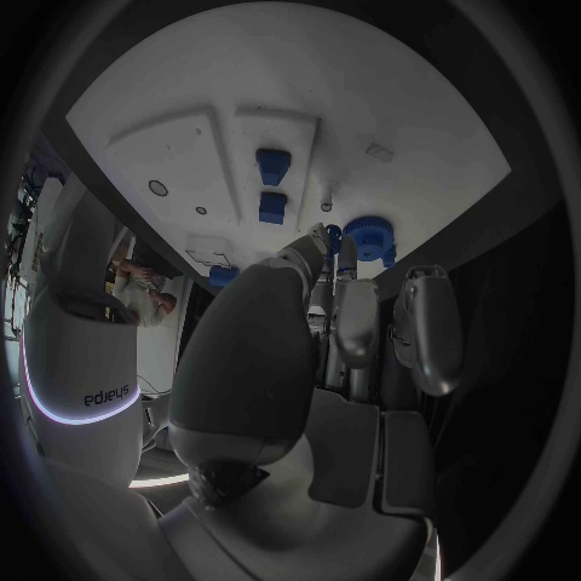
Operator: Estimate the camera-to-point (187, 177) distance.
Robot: 11.2 centimeters
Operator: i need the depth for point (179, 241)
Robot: 23.5 centimeters
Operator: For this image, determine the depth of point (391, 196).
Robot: 12.2 centimeters
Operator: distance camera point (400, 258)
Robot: 20.7 centimeters
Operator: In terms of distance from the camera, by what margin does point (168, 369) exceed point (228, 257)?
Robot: 110.2 centimeters
